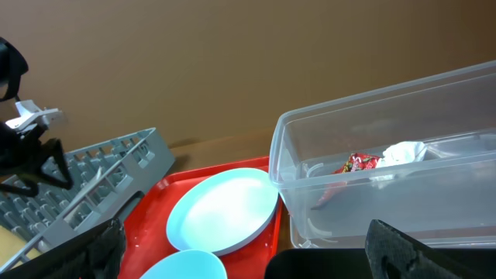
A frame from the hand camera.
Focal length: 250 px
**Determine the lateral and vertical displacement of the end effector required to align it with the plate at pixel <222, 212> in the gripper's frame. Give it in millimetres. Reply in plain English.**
To center the plate at pixel <222, 212> on the tool axis, the gripper moves 38 millimetres left and 202 millimetres down.

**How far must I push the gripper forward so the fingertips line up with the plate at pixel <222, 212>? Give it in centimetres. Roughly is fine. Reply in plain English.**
Measured along the approach axis, the fingertips are short of the plate at pixel <222, 212> by 24 centimetres.

